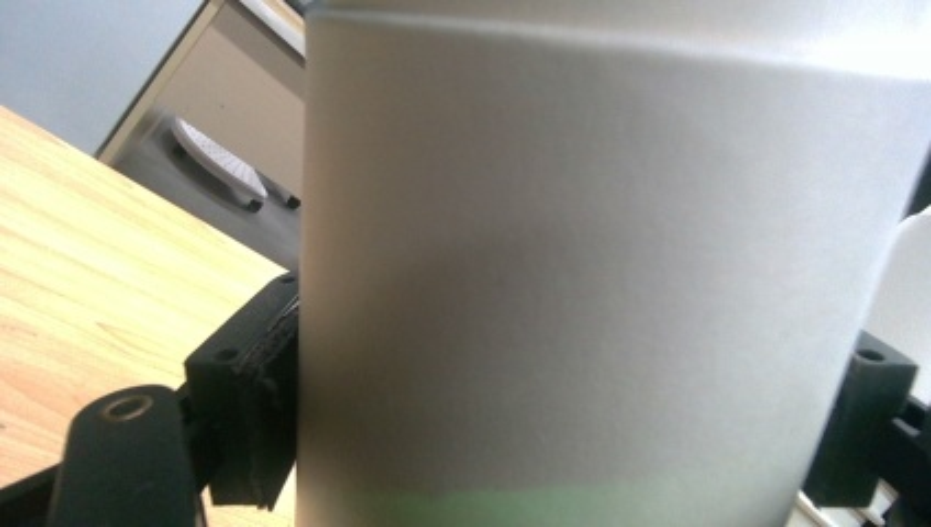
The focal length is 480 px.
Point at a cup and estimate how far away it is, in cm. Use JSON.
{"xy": [582, 273], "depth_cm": 5.1}
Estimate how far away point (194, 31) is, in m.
1.20
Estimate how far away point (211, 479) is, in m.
0.07
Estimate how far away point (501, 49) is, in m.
0.04
